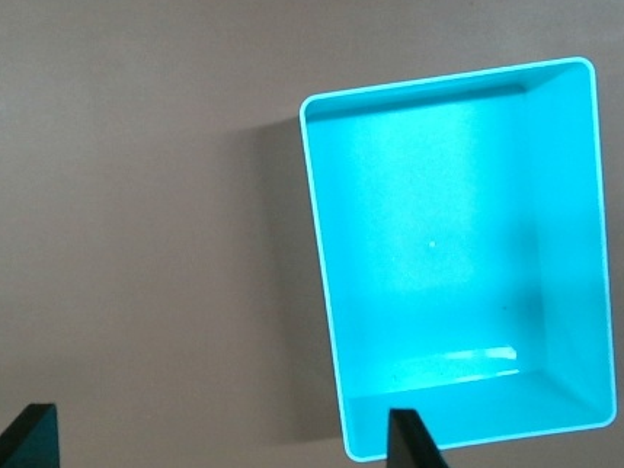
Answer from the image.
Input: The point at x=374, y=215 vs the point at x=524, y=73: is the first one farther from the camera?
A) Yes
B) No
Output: A) Yes
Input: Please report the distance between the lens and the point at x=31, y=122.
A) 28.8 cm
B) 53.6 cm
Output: B) 53.6 cm
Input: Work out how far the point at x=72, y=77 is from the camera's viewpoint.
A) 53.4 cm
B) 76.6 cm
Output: A) 53.4 cm
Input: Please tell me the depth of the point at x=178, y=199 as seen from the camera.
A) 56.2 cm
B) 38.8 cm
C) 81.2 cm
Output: A) 56.2 cm
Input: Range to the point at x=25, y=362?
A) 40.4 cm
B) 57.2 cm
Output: B) 57.2 cm
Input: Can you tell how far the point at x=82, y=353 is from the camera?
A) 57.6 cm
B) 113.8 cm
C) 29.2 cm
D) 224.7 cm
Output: A) 57.6 cm
